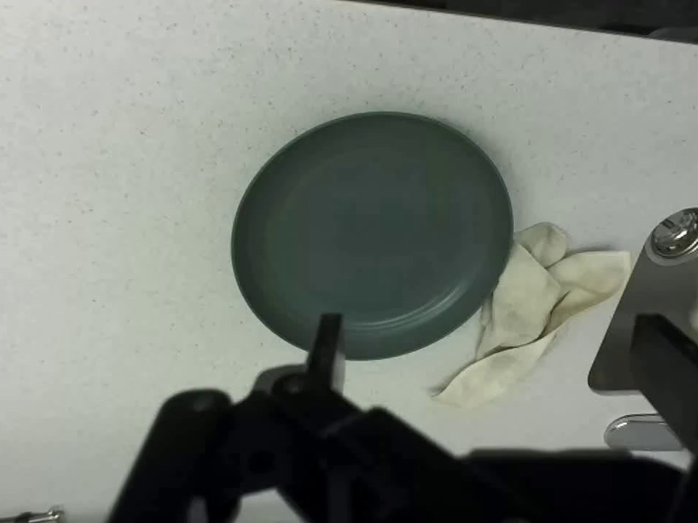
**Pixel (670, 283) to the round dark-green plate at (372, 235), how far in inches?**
around 21.3in

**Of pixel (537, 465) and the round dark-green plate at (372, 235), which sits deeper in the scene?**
the round dark-green plate at (372, 235)

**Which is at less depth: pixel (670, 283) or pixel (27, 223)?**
pixel (27, 223)

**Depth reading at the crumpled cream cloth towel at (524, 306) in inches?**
around 19.9in

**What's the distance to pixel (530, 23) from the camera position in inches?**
around 16.5in

